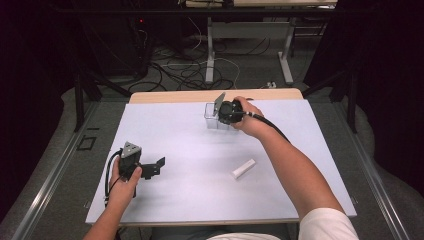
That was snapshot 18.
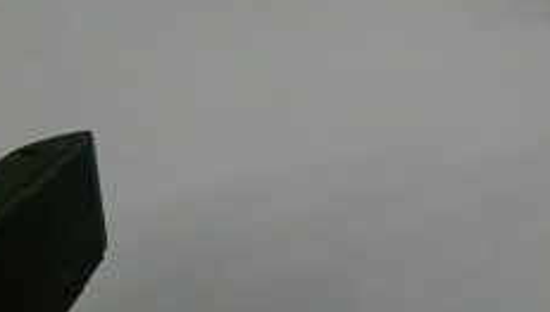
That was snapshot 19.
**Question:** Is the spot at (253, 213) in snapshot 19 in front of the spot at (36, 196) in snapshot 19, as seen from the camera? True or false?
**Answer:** False.

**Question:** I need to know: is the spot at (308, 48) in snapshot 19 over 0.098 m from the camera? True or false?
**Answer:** True.

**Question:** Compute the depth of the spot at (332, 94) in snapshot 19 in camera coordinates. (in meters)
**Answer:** 0.207 m.

